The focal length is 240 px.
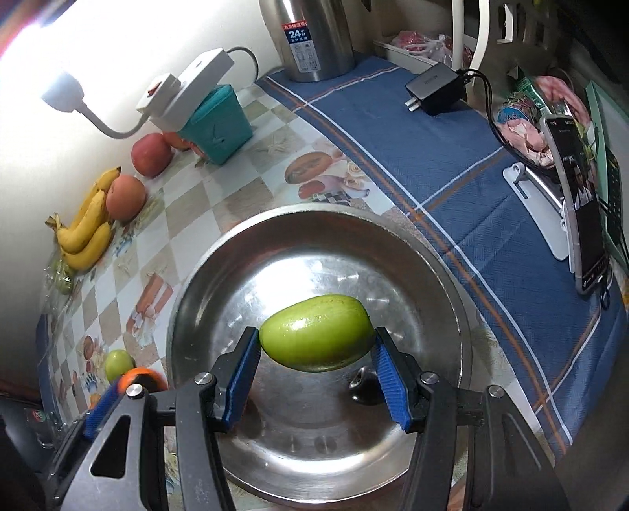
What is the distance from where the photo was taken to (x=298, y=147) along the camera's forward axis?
254 millimetres

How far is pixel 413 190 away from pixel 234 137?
0.739 ft

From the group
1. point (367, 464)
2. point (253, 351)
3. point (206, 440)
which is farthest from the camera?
point (367, 464)

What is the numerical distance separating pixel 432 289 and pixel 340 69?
37.1 cm

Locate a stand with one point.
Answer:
(542, 219)

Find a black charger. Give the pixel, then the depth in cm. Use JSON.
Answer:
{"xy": [434, 92], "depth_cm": 19.7}

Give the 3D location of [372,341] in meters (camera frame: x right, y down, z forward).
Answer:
(0.027, 0.033, 0.107)

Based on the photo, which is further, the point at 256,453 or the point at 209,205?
the point at 209,205

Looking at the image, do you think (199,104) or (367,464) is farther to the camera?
(199,104)

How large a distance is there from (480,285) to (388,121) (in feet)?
0.69

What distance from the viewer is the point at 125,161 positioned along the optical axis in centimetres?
31.7

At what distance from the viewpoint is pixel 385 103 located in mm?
252

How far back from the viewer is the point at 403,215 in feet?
0.65

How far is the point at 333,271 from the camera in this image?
19.7 centimetres

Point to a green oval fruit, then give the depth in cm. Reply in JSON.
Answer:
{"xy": [316, 332], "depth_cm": 9.9}

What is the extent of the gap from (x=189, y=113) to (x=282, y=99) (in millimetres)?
169

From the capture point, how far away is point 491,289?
0.16 metres

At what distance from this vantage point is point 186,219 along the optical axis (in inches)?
10.30

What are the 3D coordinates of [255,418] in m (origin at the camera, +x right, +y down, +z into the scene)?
(-0.049, 0.126, 0.173)

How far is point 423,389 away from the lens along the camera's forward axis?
0.07 m
